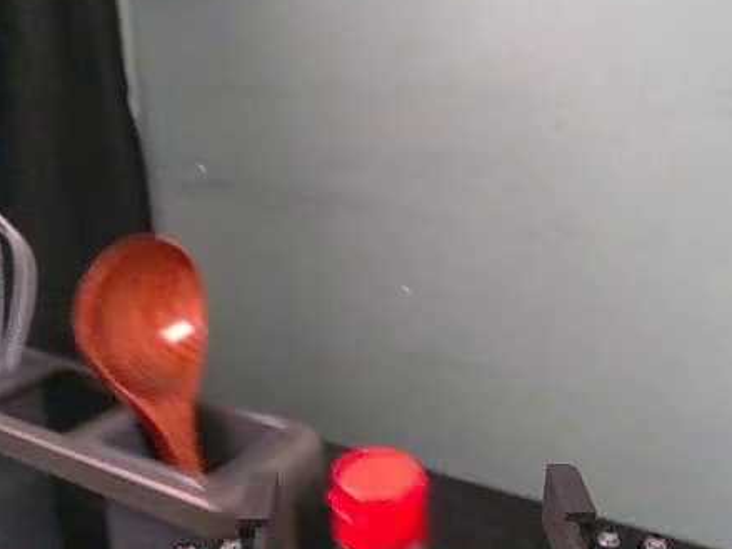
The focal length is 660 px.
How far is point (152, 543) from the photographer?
0.252 meters

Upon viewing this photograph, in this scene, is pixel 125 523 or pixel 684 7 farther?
pixel 684 7

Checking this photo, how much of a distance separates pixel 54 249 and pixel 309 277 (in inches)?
14.91

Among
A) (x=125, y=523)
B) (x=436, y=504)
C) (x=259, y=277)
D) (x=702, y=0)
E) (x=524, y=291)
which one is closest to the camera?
(x=125, y=523)

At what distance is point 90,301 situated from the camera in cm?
26.7

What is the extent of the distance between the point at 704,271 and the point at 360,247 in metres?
0.398

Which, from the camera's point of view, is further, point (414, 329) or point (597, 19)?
point (414, 329)

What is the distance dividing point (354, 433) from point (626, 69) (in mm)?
585

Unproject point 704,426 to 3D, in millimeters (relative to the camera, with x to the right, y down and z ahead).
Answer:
(366, 164, 711)

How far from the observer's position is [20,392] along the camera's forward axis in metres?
0.307

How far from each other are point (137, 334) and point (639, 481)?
0.671 meters

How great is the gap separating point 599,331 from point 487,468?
24.1 cm

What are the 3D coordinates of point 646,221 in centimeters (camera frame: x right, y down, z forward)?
(29.2, -5.6, 68.1)

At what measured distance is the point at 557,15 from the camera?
0.666m

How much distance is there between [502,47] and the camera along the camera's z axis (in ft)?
2.298

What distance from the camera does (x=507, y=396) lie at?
31.90 inches

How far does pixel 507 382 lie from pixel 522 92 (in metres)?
0.344

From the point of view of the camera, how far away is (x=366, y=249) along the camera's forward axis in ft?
2.777

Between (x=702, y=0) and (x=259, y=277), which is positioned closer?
(x=702, y=0)

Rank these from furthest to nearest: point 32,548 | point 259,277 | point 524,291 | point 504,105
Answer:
1. point 259,277
2. point 524,291
3. point 504,105
4. point 32,548

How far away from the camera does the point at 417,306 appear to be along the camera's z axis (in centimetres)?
83.5

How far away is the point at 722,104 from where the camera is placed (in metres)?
0.619

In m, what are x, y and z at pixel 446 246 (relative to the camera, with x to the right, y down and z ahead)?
(0.097, -0.035, 0.794)
